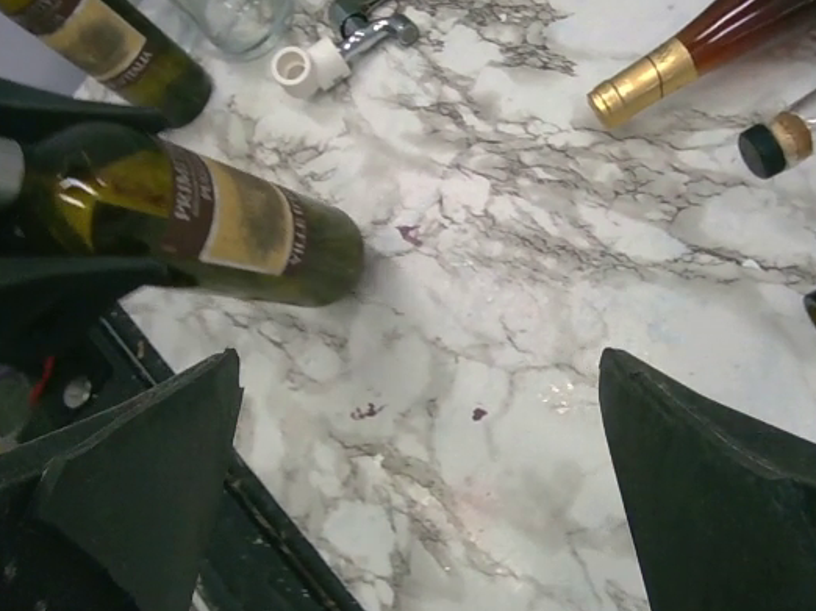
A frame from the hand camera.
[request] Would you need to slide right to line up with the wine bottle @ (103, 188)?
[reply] no
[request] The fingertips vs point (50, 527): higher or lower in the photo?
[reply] higher
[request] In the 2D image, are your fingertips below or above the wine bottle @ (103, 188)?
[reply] below
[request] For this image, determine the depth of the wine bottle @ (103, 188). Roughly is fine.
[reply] 0.26 metres
